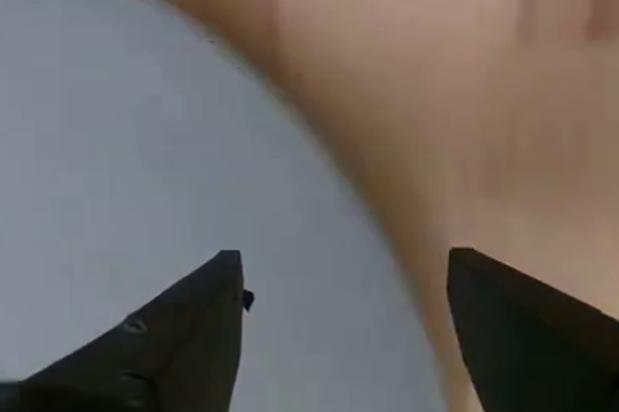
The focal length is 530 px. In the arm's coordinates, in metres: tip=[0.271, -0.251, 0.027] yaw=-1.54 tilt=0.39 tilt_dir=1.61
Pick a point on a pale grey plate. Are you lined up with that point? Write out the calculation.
Pale grey plate: pixel (72, 151)
Spot straight below the gripper: (389, 208)
Gap right in the image ≈ -0.105 m
Gap up in the image ≈ 0.006 m
Image right, in the arm's axes = (cos(yaw), sin(yaw)) = (cos(-1.54), sin(-1.54)) = (0.031, -1.000)
Image up, in the arm's axes = (-sin(yaw), cos(yaw)) = (1.000, 0.031)
Move = gap right · image right + gap up · image up = -0.105 · (0.031, -1.000) + 0.006 · (1.000, 0.031) = (0.003, 0.105) m
New position = tip + move = (0.271, -0.251) + (0.003, 0.105) = (0.274, -0.146) m
Distance to move = √(0.003² + 0.105²) = 0.105 m
Lined up (within 0.02 m)? 0.105 ≥ 0.02, so no
